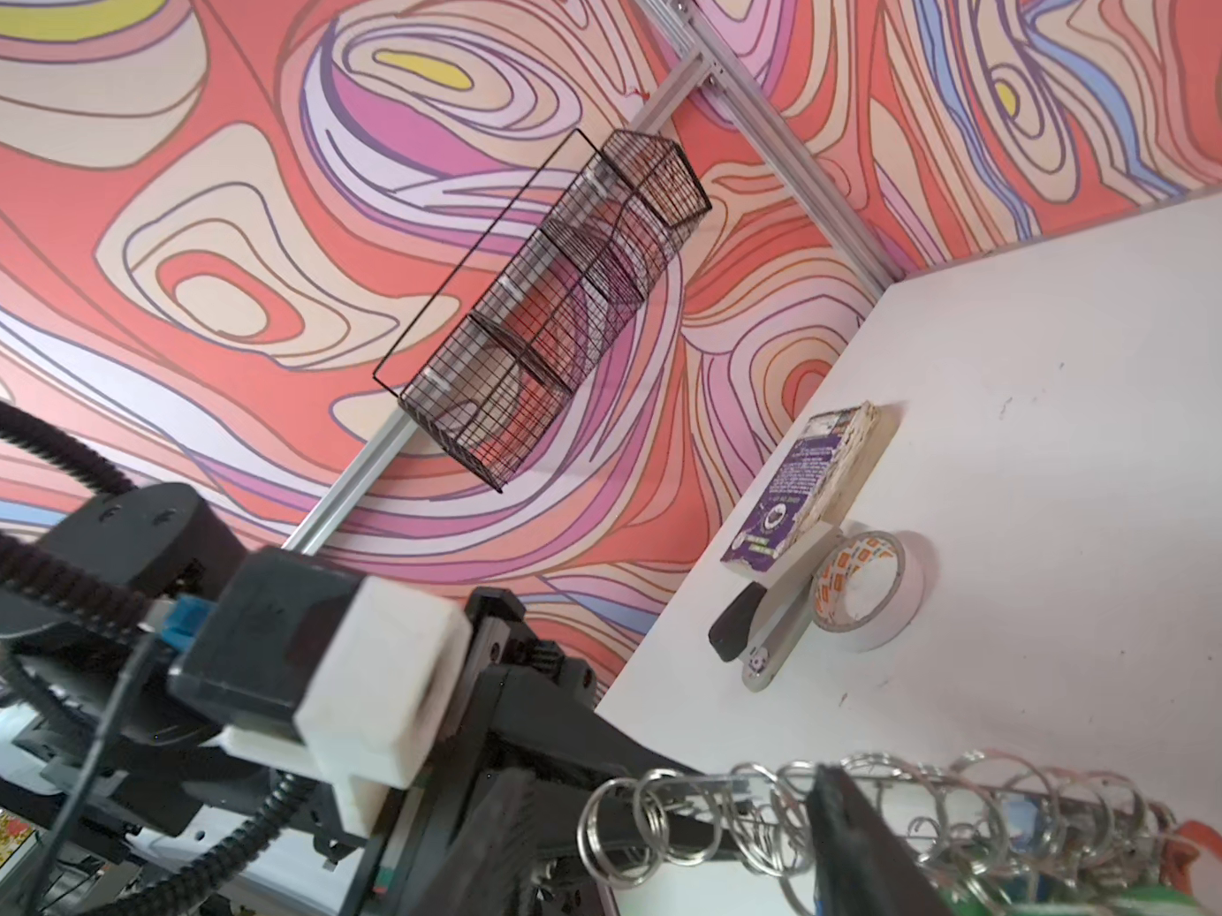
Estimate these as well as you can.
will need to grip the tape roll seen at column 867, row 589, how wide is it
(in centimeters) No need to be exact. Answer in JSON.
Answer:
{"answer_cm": 9}
